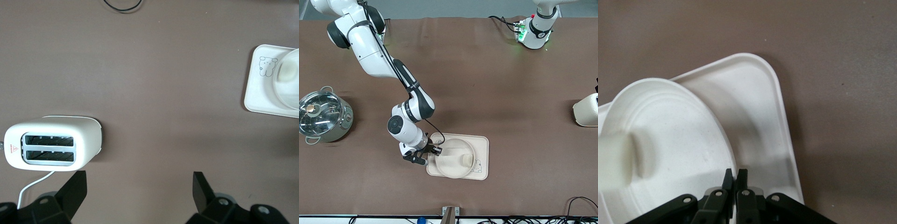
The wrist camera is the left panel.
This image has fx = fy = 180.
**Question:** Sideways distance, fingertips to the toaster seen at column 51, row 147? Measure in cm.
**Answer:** left by 26.4 cm

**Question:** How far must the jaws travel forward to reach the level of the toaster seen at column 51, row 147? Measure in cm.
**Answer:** about 32.9 cm

